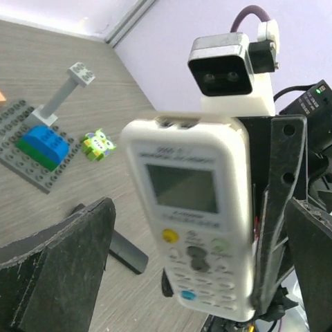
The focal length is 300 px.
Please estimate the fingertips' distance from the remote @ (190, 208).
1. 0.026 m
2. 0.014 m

1.

